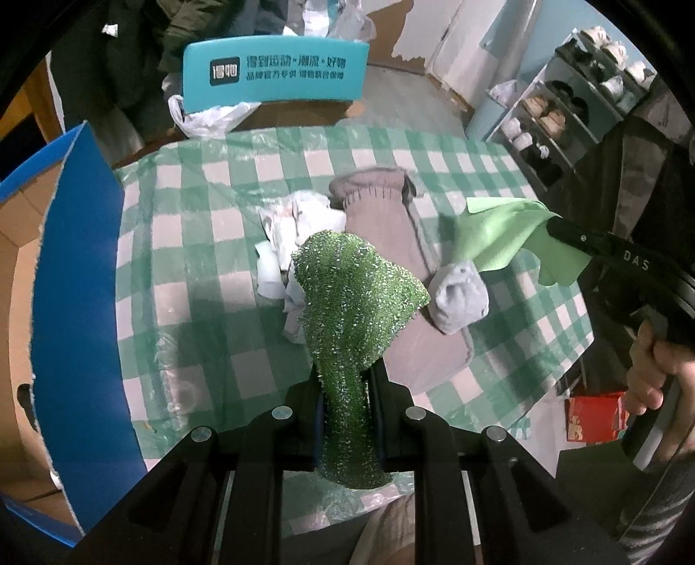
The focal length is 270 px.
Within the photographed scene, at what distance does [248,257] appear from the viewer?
223mm

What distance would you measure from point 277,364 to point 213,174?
201 mm

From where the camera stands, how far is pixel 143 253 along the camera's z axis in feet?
0.604

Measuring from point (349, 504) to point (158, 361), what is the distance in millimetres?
182

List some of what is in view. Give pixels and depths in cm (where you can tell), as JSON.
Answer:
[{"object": "balled light grey sock", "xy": [461, 300], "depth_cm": 19.7}, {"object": "glittery green scouring cloth", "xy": [354, 287], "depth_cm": 10.3}, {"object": "blue-lined cardboard box", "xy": [83, 278]}, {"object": "red box", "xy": [595, 413]}, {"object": "grey-brown knit garment", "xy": [391, 217], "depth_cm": 22.5}, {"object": "teal box", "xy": [274, 72], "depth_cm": 33.0}]

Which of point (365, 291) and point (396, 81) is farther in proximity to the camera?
point (396, 81)

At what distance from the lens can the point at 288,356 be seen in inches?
8.08

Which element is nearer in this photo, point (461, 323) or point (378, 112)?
point (461, 323)

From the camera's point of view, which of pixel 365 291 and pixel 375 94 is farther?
pixel 375 94

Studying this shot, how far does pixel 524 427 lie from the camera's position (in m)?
0.640

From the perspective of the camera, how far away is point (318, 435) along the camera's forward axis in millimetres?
72

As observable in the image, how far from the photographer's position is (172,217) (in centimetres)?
20.3

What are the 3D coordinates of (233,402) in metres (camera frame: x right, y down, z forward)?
(-0.085, 0.082, 0.175)

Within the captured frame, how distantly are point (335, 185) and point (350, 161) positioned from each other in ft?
0.276

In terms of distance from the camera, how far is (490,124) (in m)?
0.920

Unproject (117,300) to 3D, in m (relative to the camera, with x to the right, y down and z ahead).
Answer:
(-0.201, 0.006, 0.171)

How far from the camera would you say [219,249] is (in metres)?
0.214

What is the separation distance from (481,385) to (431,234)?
178 mm
